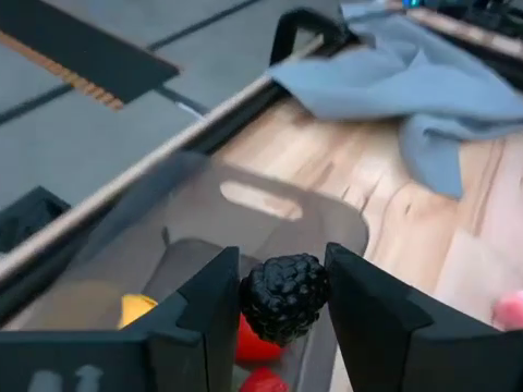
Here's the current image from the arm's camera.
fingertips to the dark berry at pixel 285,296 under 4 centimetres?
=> Yes
